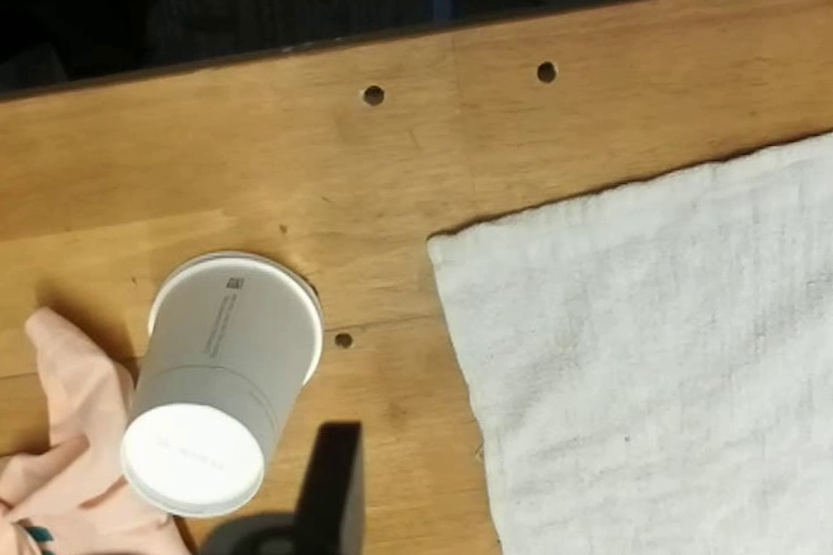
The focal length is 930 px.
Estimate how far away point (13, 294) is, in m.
0.484
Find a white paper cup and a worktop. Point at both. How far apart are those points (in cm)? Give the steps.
White paper cup: pixel (221, 374), depth ≈ 39.7 cm
Worktop: pixel (373, 182), depth ≈ 45.6 cm
Gap in the image plane ≈ 10.9 cm
Depth gap = 45.6 - 39.7 = 5.9 cm
Total distance = sqrt(gap in the image plane^2 + depth gap^2) = sqrt(10.9^2 + 5.9^2) = 12.4 cm
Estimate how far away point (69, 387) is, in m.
0.475
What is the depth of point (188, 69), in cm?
43.2
